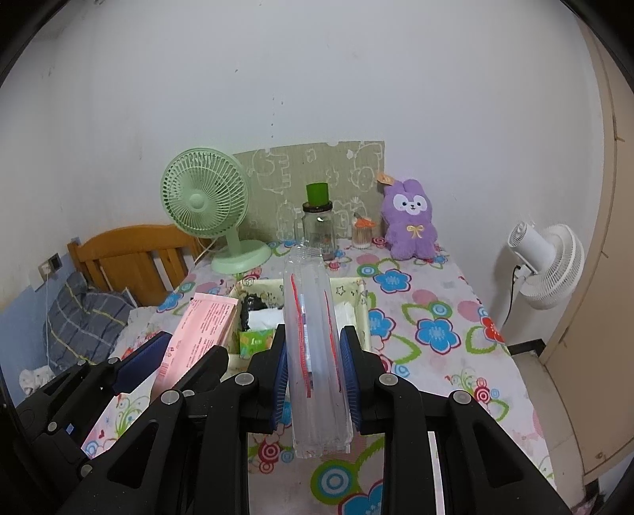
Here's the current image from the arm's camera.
Pixel column 356, row 378 sits 3.2 inches from the camera.
The camera sees pixel column 159, row 314 at a depth of 18.5 inches.
The distance between the lens and pixel column 296, row 364 is 3.7 inches.
